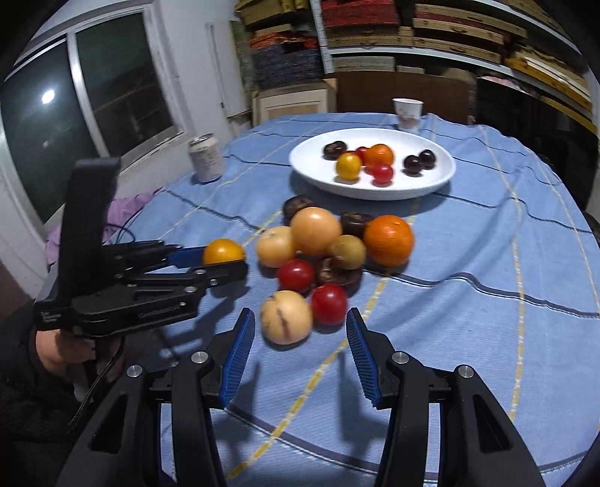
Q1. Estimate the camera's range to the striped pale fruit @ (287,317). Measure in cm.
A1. 15.2 centimeters.

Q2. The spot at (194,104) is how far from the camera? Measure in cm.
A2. 113.4 centimeters.

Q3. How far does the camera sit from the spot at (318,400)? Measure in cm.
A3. 12.9 centimeters.

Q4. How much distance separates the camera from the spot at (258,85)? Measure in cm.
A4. 144.0 centimeters.

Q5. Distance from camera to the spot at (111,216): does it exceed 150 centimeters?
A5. No.

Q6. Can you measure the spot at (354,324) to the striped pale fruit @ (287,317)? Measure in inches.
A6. 2.4 inches.

